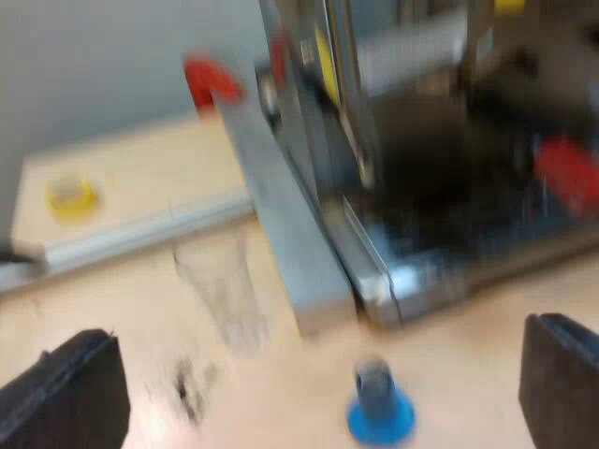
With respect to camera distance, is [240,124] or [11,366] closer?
[11,366]

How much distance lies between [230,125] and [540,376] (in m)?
0.611

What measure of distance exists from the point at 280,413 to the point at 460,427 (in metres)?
0.136

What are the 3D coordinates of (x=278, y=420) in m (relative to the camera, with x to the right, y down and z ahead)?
(-0.022, 0.141, 0.442)

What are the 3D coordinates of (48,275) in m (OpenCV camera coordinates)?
(-0.271, 0.039, 0.599)

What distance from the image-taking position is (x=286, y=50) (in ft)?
1.491

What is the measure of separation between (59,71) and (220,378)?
1.785 ft

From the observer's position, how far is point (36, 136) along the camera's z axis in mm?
838

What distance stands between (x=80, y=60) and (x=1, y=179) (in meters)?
0.220

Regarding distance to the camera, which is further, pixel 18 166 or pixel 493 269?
pixel 18 166

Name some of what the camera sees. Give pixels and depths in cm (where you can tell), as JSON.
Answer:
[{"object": "blue tamper", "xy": [379, 409], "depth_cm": 38.2}, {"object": "espresso machine", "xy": [412, 196], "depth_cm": 52.8}, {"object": "measuring glass", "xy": [223, 292]}, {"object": "handle", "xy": [567, 174]}]

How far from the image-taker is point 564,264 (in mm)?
497

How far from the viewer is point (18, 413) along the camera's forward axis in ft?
0.273

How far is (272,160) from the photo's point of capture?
0.614m

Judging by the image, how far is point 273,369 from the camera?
47.7 centimetres

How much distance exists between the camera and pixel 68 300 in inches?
22.95

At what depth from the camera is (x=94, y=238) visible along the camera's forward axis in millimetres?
618

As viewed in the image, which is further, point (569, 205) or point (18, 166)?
point (18, 166)
